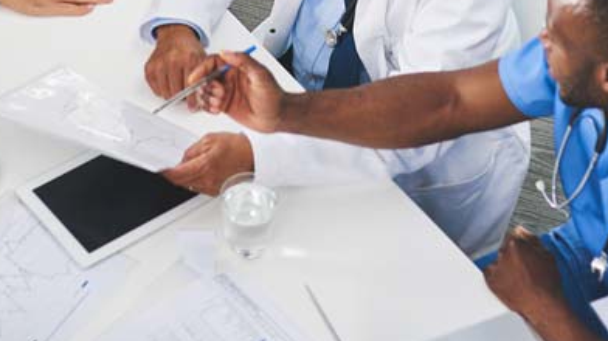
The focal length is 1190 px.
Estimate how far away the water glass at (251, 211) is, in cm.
174.7
